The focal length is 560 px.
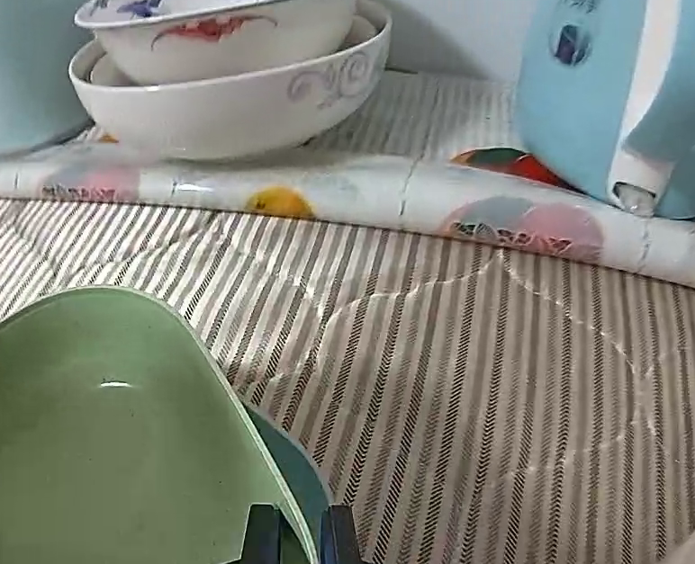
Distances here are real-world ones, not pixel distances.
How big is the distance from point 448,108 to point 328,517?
0.326 metres

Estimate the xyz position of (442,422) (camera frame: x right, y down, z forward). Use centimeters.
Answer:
(3.9, 5.5, 21.5)

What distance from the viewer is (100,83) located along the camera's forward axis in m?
0.295

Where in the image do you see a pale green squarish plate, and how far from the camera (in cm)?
(73, 507), 13.8 cm

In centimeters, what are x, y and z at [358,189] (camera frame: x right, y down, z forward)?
(0.6, -4.7, 27.6)

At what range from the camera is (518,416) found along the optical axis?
21.5 cm

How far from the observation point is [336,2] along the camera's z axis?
0.866 feet

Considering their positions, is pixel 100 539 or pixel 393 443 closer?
pixel 100 539

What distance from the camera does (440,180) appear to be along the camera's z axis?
0.905ft

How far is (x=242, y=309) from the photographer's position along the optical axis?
256mm

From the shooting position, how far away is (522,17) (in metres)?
0.367

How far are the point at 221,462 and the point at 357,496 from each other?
0.078 meters

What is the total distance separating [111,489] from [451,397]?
0.455ft

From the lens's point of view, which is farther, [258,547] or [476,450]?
[476,450]

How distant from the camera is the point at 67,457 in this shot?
146mm

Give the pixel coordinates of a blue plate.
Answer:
[293, 480]

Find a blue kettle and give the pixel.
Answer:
[640,31]

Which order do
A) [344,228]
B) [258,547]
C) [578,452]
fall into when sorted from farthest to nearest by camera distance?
[344,228] > [578,452] > [258,547]

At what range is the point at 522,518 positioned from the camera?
18.6cm

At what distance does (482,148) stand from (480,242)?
0.086 meters
